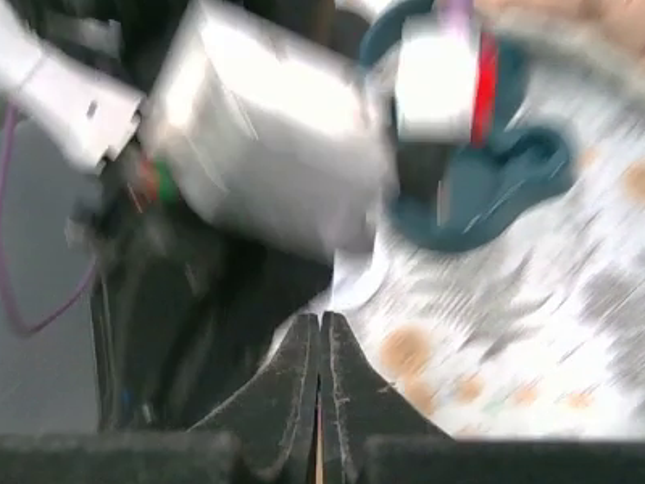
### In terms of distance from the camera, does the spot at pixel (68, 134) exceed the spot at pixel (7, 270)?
No

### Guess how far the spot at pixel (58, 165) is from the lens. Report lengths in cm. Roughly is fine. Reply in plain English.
Maybe 76 centimeters.

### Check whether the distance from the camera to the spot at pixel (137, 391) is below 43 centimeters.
Yes

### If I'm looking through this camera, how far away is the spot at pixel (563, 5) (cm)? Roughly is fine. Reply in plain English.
Approximately 49 centimeters.

